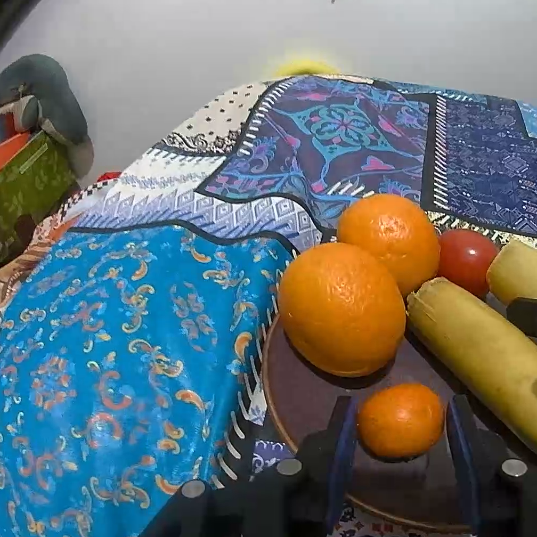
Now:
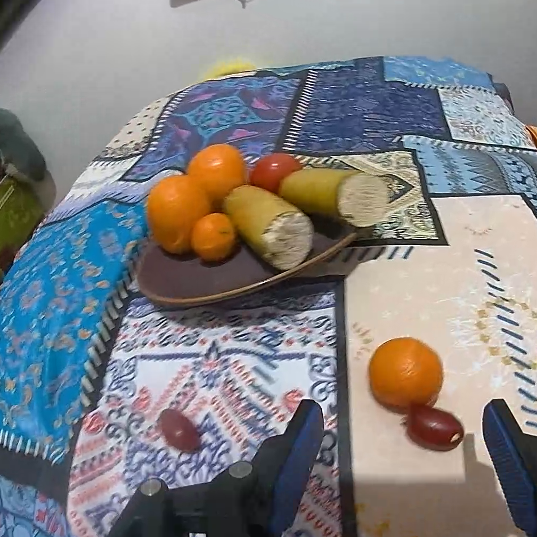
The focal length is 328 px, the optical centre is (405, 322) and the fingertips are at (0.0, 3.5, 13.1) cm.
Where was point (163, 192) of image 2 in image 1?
[324, 272]
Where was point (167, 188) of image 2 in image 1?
[332, 269]
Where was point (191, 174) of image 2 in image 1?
[358, 244]
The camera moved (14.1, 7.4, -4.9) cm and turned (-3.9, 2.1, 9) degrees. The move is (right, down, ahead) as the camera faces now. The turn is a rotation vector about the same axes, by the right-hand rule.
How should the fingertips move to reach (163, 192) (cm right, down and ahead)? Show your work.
Same point in image 1: (324, 272)
Lens distortion: too large to triangulate
Depth ≈ 17.7 cm
Right of the camera ≈ -17.7 cm
Down from the camera ≈ -9.5 cm
From the fingertips = (right, down, depth) - fingertips = (-17.7, -9.5, 17.7) - (0.0, 3.5, 13.1) = (-17.7, -13.0, 4.6) cm
Is that point where the fingertips would close? no
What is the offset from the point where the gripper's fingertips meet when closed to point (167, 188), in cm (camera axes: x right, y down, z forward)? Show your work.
Same point in image 1: (332, 269)
Lens distortion: too large to triangulate
Depth ≈ 17.9 cm
Right of the camera ≈ -17.5 cm
Down from the camera ≈ -9.9 cm
From the fingertips = (right, down, depth) - fingertips = (-17.5, -9.9, 17.9) - (0.0, 3.5, 13.1) = (-17.5, -13.4, 4.8) cm
Is that point where the fingertips would close? no
